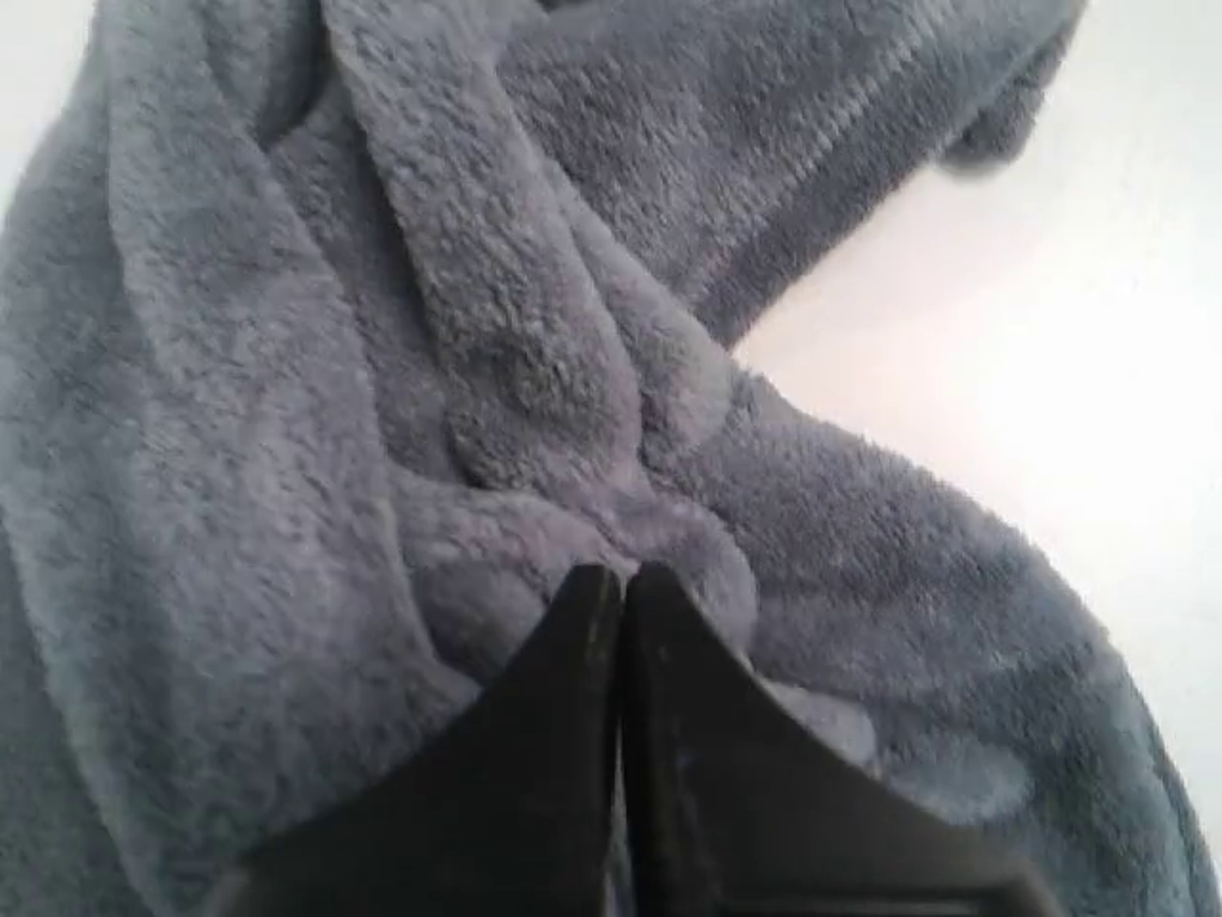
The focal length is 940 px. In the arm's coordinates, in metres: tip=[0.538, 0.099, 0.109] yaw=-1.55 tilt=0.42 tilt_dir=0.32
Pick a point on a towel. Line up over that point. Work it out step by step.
Towel: pixel (442, 325)
Going straight down, the gripper lands at: (665, 579)
Error right in the image ≈ -0.040 m
Error up in the image ≈ 0.053 m
Image right, in the arm's axes = (cos(yaw), sin(yaw)) = (cos(-1.55), sin(-1.55)) = (0.021, -1.000)
Image up, in the arm's axes = (-sin(yaw), cos(yaw)) = (1.000, 0.021)
Move = error right × image right + error up × image up = -0.040 × (0.021, -1.000) + 0.053 × (1.000, 0.021) = (0.052, 0.041) m
Goal = tip + move = (0.538, 0.099) + (0.052, 0.041) = (0.590, 0.140) m
Distance to move = √(0.052² + 0.041²) = 0.066 m
Lined up before the move (within 0.02 m)? 0.066 ≥ 0.02, so no
